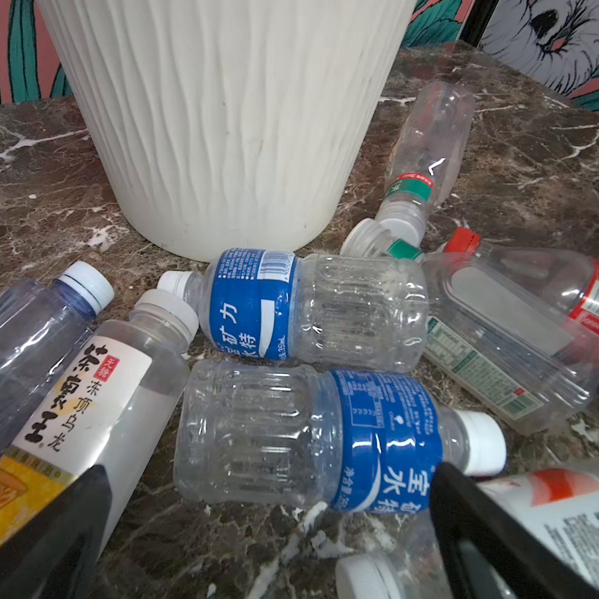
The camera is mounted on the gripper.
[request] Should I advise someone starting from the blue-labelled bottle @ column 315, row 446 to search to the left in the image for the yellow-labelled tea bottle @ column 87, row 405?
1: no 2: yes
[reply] 2: yes
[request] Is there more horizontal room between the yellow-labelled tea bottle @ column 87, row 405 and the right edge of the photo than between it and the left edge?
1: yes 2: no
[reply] 1: yes
